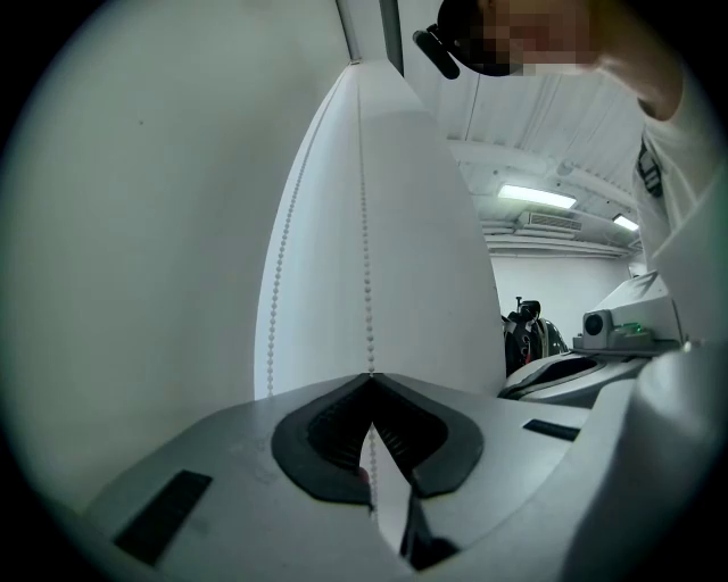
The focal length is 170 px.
Camera distance of the point at (479,173) (meters)? Round it.

1.4m.

What is the distance between the camera and the point at (456,143) (meters)? Round it.

1.1m.

Do you think the point at (510,181) or the point at (509,248) is closer to the camera?

The point at (510,181).

From the camera, how far is the point at (512,216) (meters)? Round it.

2.0m.

Out of the point at (463,149) and the point at (496,266), which one is the farther away?

The point at (496,266).

In three-dimensional space, how far apart are the point at (512,216) and the point at (456,143) (meters)? Round it.

1.6m.

How far off is the point at (496,266) from the point at (479,173) (meters)? Round it.

1.6m.

